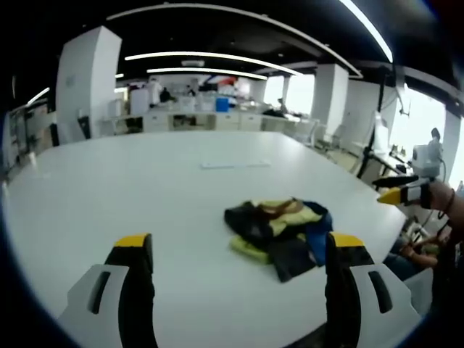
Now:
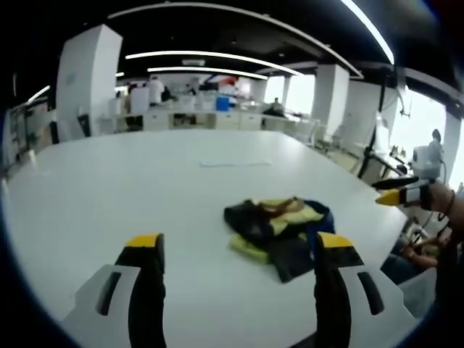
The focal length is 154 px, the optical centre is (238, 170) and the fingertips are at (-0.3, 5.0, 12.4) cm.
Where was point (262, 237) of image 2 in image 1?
[262, 238]
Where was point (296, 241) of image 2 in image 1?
[295, 241]
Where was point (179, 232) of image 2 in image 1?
[177, 233]
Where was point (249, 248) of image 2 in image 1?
[248, 248]
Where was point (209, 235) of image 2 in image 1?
[209, 236]
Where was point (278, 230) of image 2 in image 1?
[277, 231]
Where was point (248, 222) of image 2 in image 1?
[248, 223]
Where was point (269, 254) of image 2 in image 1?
[268, 254]
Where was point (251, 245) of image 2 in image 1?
[250, 245]
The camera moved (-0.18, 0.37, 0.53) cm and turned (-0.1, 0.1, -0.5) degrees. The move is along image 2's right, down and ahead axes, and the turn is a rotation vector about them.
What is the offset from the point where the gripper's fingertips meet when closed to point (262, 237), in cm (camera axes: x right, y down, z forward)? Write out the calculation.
Same point in image 1: (262, 238)
Lens distortion: small
Without the rotation = (262, 238) rotated by (0.1, -0.1, 0.5) degrees = (261, 238)
Shift in x = 261 - 262 = -1 px, too small to triangulate
Depth by eye ≈ 25.7 cm
Right of the camera ≈ 4.5 cm
Down from the camera ≈ 12.0 cm
Offset = (right, down, depth) - fingertips = (4.5, 12.0, 25.7) - (-0.3, 5.0, 12.4) = (4.8, 7.0, 13.3) cm
Is that point where the fingertips would close? no
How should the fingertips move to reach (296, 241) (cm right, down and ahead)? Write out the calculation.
Same point in image 1: (295, 241)
Lens distortion: too large to triangulate
Depth by eye ≈ 26.8 cm
Right of the camera ≈ 11.7 cm
Down from the camera ≈ 13.9 cm
Offset = (right, down, depth) - fingertips = (11.7, 13.9, 26.8) - (-0.3, 5.0, 12.4) = (12.0, 8.9, 14.4) cm
Is that point where the fingertips would close? no
